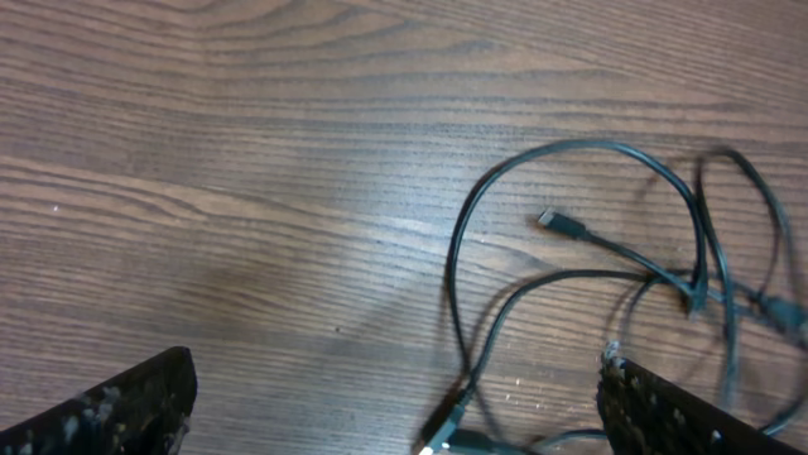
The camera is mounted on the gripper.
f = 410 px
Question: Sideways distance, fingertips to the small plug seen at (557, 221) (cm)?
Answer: 9.5 cm right.

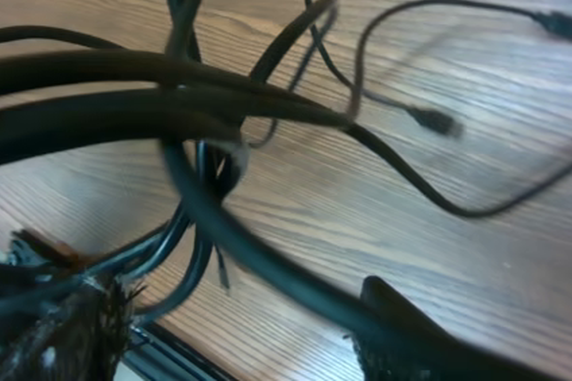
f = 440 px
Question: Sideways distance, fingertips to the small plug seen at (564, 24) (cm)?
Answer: 22.6 cm right.

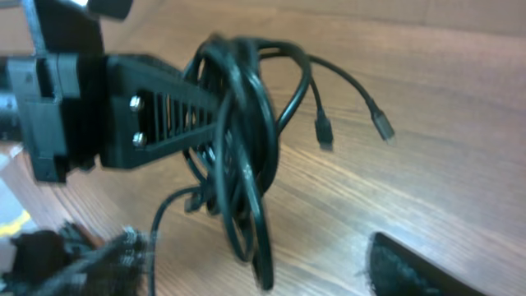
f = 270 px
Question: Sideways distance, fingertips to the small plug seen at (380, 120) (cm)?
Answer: 21.3 cm right.

